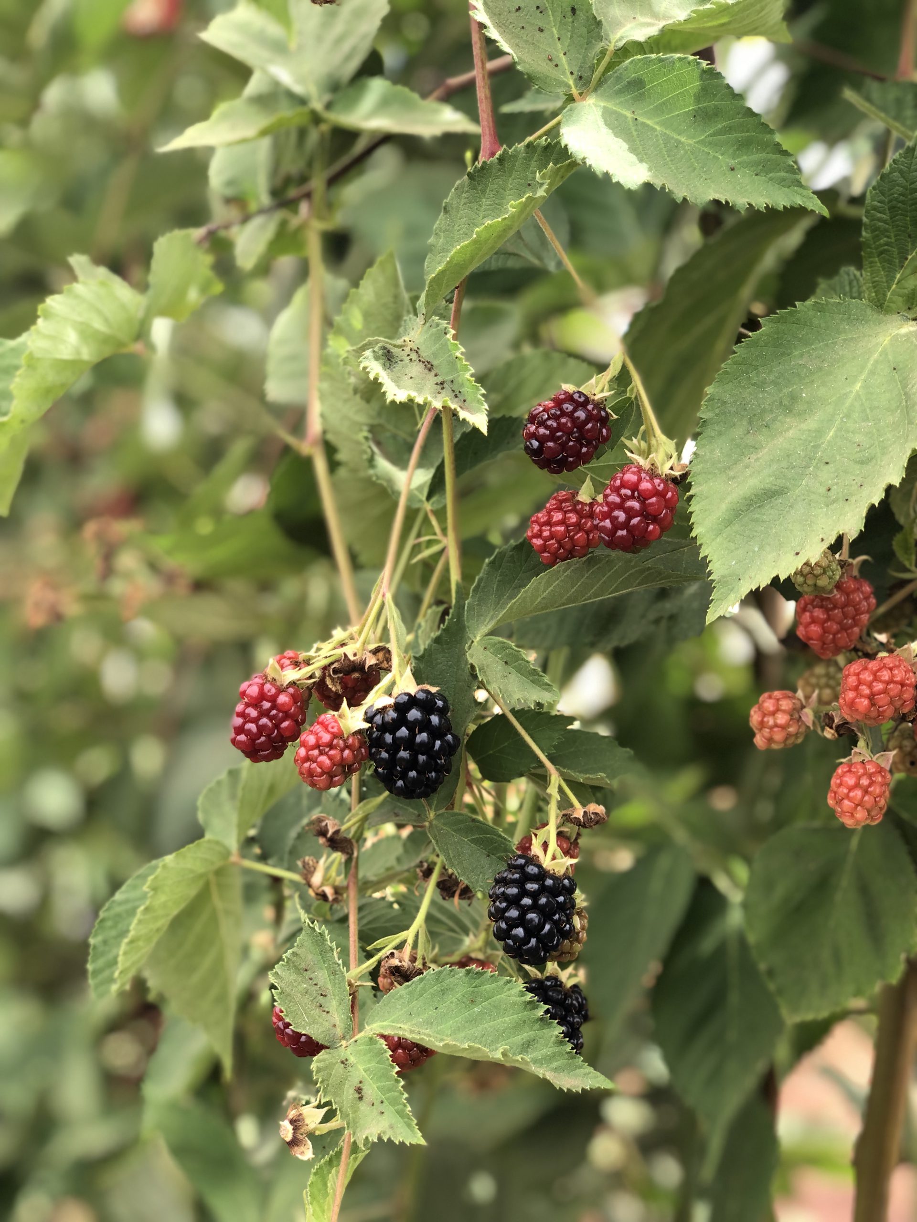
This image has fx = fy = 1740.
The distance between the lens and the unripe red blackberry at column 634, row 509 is 14.6 inches.
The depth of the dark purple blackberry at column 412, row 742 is 14.4 inches.
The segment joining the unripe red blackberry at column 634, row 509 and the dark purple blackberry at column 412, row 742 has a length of 2.7 inches.
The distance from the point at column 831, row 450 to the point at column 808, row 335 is 1.1 inches.
